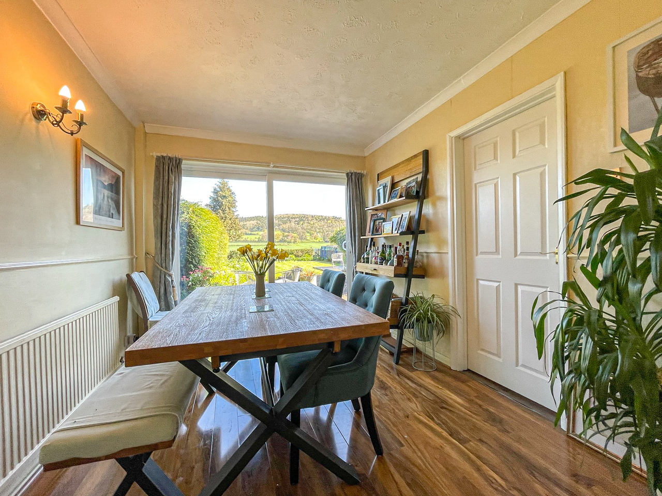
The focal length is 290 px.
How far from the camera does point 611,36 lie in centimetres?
154

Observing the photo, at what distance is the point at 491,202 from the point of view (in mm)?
2404

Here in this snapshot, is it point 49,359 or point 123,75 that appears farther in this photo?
point 123,75

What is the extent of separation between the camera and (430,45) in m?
2.06

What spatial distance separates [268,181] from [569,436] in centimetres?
369

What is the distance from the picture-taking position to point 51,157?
5.76 feet

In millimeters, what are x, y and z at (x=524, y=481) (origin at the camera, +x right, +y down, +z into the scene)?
(911, 1101, 1370)

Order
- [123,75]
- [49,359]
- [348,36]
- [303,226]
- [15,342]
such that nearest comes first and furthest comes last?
[15,342], [49,359], [348,36], [123,75], [303,226]

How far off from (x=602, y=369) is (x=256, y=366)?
2.60m

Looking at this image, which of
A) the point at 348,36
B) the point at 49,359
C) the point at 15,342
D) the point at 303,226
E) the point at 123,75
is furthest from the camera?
the point at 303,226

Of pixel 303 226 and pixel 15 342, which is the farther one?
pixel 303 226

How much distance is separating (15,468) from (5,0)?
2.22 m

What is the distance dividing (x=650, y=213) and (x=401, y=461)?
1492mm

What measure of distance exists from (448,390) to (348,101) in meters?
2.71

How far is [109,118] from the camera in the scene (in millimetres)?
2572

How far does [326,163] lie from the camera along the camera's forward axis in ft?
13.3

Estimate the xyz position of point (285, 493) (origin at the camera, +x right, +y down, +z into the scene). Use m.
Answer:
(-0.21, 1.12, 1.33)

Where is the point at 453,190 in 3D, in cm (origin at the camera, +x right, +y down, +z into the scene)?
(111, -52, 264)

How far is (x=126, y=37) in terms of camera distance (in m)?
1.94

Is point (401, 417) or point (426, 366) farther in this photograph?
point (426, 366)

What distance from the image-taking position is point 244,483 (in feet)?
4.56

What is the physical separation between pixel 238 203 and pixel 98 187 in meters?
1.60

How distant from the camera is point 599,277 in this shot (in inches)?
63.3
